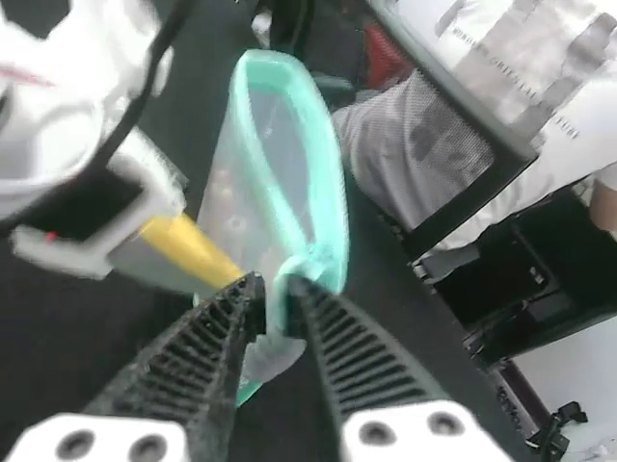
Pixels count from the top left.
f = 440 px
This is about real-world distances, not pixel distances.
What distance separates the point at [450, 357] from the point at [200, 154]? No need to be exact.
I'd say 13 in.
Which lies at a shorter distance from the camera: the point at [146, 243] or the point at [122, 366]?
The point at [146, 243], I think.
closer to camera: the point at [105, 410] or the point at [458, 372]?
Pretty sure it's the point at [105, 410].
